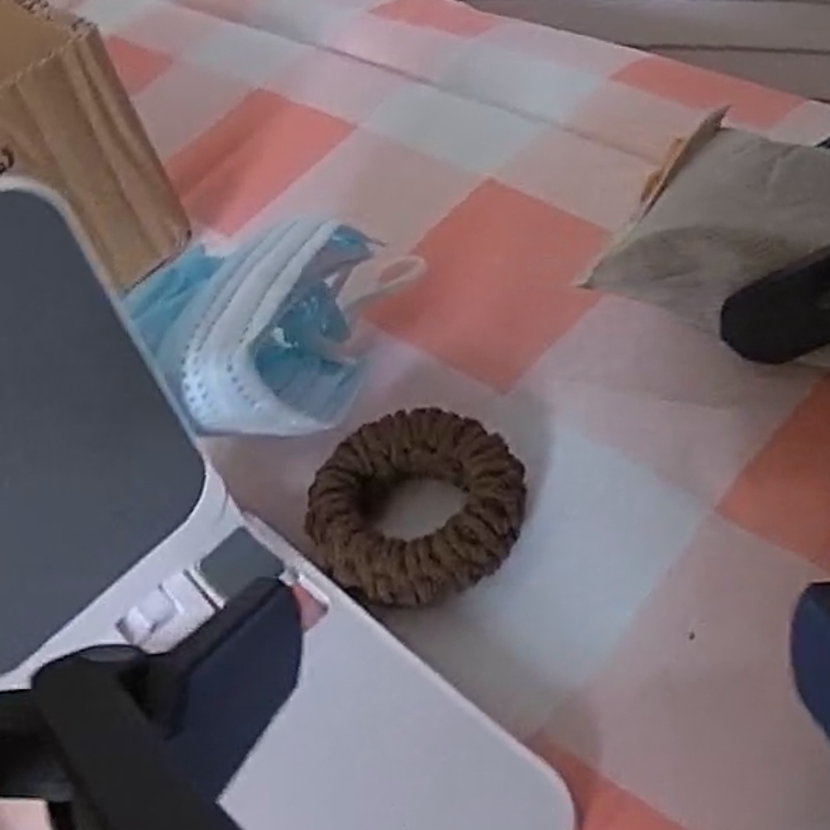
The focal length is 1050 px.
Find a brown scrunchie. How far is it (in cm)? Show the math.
Position in the image: (416, 444)
Edges: (340, 584), (491, 432)
Span in the image = √((491 − 340)² + (584 − 432)²) = 214 px
True span ≈ 4.5 cm
Distance from the camera = focal length × true span / span in the image = 1050 × 4.5 / 214 = 22.1 cm
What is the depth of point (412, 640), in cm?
20.1
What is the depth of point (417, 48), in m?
0.350
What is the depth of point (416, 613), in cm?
20.5
